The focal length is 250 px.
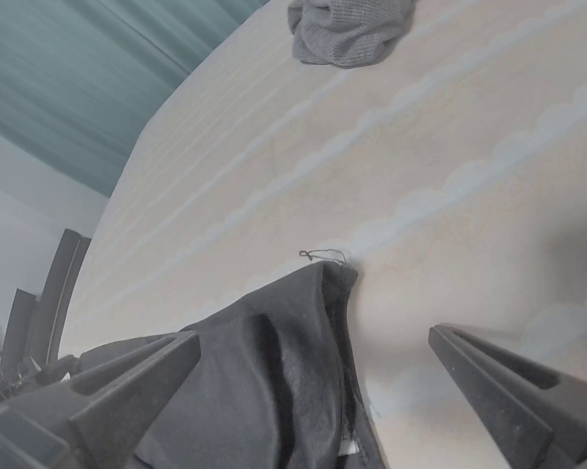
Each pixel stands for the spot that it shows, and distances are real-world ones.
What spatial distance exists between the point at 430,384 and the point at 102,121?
7.352ft

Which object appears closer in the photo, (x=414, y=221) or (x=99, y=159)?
(x=414, y=221)

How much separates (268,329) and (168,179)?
368mm

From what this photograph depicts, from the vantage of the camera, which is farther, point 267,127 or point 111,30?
point 111,30

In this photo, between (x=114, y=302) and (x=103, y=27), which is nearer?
(x=114, y=302)

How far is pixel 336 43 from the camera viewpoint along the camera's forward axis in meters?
0.172

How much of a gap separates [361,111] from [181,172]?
306 millimetres

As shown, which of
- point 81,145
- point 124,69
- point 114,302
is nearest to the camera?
point 114,302

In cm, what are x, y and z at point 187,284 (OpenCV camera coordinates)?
(-9.9, 4.8, 22.8)

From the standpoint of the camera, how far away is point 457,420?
74mm

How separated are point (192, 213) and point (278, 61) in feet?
0.824

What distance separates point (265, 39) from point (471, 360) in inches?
23.57

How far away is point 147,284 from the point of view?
29.3 centimetres

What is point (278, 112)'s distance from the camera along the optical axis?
0.245 meters

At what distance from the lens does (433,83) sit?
0.135 meters

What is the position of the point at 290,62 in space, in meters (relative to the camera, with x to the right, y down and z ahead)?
(-0.006, -0.227, 0.290)

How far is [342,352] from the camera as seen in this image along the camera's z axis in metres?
0.112

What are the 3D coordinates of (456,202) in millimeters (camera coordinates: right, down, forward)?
(77, -14, 105)

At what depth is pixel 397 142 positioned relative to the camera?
13.8 cm

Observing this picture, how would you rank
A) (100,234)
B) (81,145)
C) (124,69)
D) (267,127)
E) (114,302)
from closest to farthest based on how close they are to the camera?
(267,127) < (114,302) < (100,234) < (124,69) < (81,145)

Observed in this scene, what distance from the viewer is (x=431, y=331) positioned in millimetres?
91

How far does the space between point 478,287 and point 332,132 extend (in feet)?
0.466

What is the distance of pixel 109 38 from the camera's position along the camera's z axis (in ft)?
3.353
